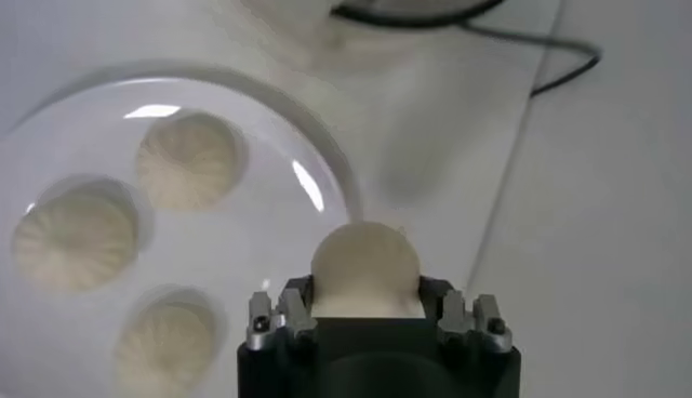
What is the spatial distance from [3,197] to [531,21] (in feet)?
1.942

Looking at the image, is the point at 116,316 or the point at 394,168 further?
the point at 394,168

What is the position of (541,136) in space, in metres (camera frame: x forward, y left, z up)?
(0.470, -0.252, 0.087)

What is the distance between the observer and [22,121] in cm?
30.6

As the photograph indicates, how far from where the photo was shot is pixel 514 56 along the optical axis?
0.456m

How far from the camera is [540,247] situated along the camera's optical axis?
18.91 inches

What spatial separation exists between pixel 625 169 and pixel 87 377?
0.704 metres

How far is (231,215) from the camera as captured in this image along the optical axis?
1.178 ft

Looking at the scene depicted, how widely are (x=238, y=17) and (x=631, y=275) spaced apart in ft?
2.097

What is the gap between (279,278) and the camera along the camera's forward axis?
0.377m

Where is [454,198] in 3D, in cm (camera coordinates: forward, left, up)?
(44.0, -12.8, 0.6)

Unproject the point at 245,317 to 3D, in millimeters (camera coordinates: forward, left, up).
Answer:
(369, 107, -118)

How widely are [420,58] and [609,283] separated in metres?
0.430

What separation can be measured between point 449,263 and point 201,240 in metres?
0.285

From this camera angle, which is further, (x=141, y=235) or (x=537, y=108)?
(x=537, y=108)

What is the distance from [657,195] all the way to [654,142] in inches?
3.18

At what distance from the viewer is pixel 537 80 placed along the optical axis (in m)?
0.466

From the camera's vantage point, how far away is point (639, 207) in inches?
20.94

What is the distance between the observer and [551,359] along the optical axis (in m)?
0.500

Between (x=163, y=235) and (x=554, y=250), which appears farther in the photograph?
(x=554, y=250)

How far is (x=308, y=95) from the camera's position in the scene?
1.244ft
